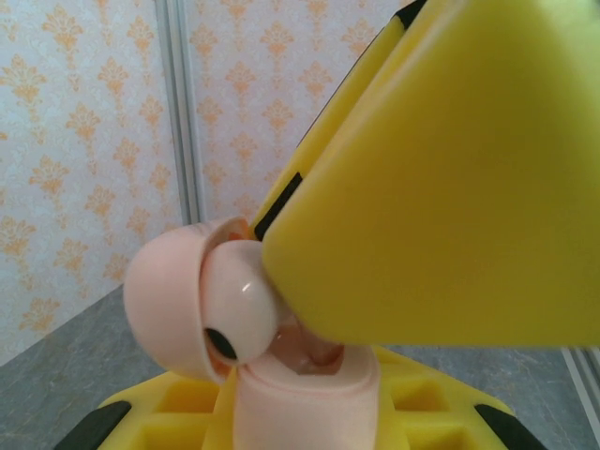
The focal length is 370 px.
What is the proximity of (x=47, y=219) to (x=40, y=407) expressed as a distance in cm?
24.3

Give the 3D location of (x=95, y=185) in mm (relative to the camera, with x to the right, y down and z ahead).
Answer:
(-317, -65, 580)

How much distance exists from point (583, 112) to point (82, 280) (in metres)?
0.671

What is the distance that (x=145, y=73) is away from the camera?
63.9cm

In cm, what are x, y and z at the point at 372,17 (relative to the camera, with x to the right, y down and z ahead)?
(11.7, -31.5, 55.3)

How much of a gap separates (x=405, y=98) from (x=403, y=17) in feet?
0.197

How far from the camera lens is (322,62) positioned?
1.975ft

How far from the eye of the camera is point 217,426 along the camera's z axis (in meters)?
0.057

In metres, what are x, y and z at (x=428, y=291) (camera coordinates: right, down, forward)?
(0.013, 0.006, 0.036)

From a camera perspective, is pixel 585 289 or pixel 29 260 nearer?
pixel 585 289

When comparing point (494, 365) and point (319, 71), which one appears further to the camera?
point (319, 71)

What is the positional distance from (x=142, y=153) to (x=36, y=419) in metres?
0.430

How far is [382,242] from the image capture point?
3.6 cm

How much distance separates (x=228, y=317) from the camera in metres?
0.047

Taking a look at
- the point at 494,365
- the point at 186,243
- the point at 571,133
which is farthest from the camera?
the point at 494,365

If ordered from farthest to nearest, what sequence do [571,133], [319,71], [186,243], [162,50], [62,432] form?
[162,50]
[319,71]
[62,432]
[186,243]
[571,133]

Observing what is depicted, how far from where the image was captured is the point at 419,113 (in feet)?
0.101

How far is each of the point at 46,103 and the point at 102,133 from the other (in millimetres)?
97

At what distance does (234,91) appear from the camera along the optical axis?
0.676 meters

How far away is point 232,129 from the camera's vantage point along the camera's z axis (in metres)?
0.707

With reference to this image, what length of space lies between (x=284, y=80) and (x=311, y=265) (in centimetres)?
64.7

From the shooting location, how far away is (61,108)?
0.508 metres

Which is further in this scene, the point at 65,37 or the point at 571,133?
the point at 65,37
